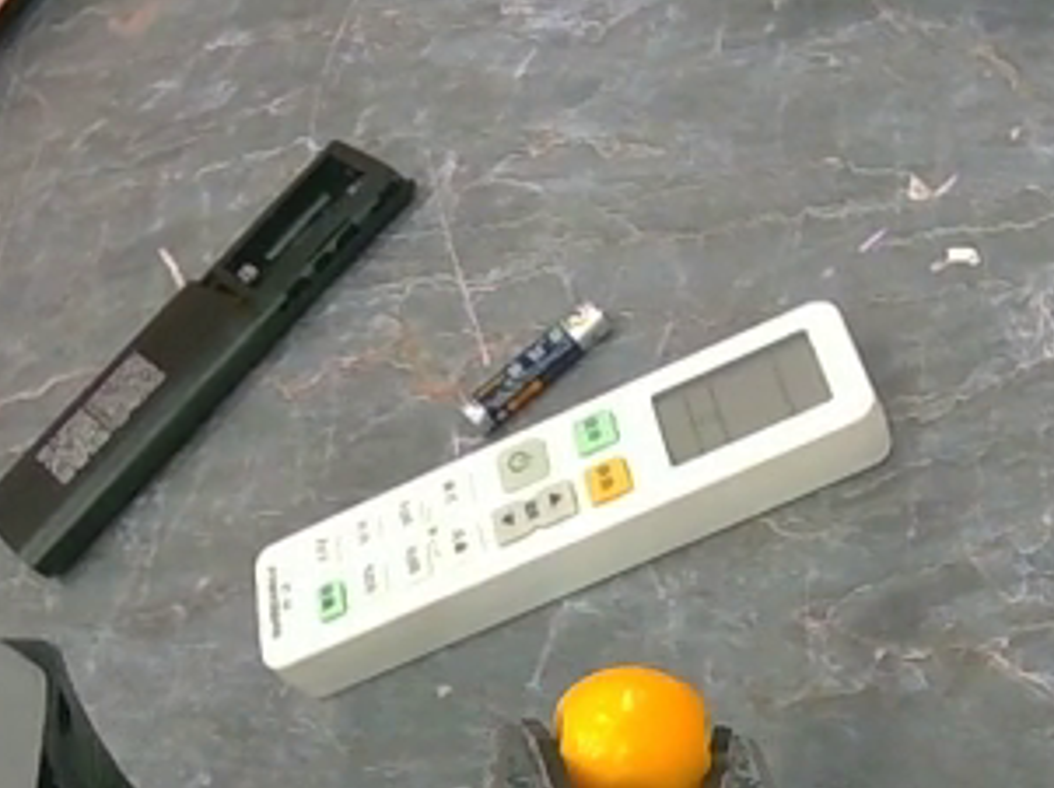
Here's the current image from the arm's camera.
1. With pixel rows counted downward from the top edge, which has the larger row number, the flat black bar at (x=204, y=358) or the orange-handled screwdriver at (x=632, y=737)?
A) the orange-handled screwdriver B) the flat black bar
A
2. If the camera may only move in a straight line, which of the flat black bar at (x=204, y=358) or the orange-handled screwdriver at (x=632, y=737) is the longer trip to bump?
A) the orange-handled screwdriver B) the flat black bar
B
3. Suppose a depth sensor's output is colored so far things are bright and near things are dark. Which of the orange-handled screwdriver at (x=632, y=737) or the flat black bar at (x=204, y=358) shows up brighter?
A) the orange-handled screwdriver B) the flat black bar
B
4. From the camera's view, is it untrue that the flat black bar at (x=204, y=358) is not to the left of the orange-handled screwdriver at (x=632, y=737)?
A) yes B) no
A
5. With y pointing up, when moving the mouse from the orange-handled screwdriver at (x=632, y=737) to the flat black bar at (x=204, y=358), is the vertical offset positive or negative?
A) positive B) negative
A
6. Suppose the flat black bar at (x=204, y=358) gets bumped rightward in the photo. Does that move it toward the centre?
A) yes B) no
A
